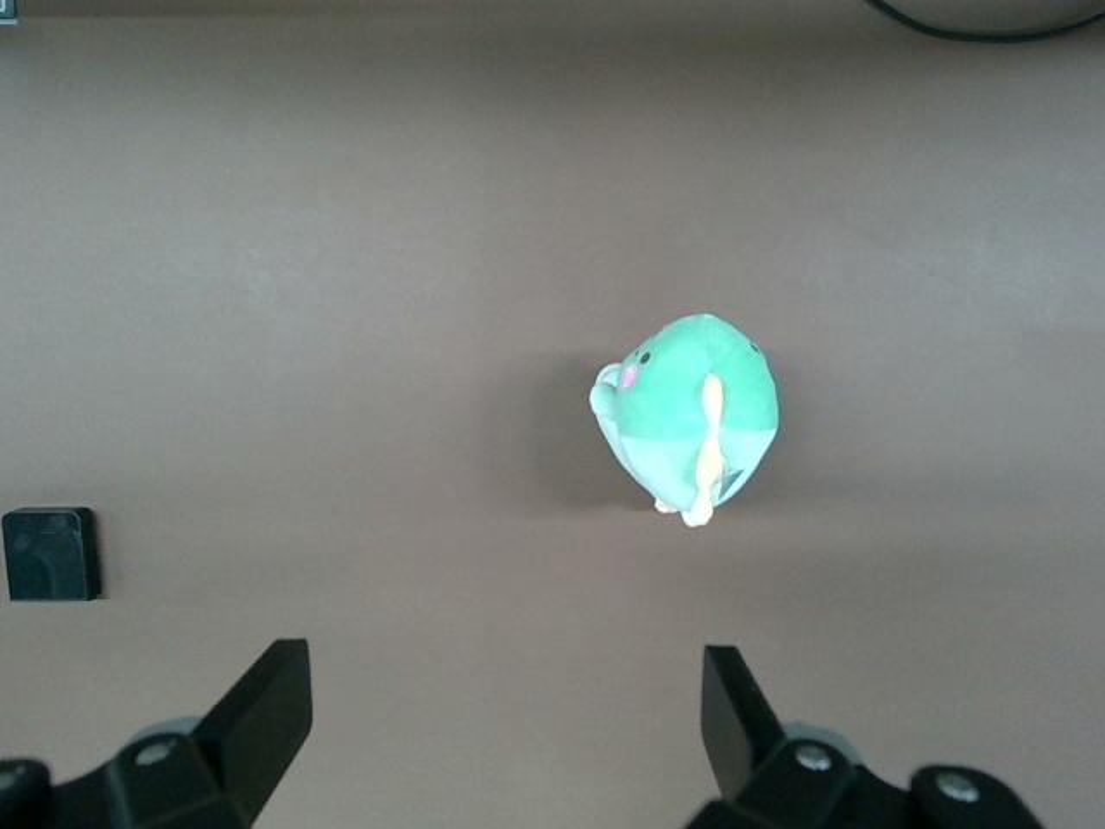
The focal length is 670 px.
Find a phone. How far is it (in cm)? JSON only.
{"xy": [50, 553], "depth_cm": 59.3}
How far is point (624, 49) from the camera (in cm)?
54.8
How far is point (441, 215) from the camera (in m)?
0.57
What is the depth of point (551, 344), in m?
0.57
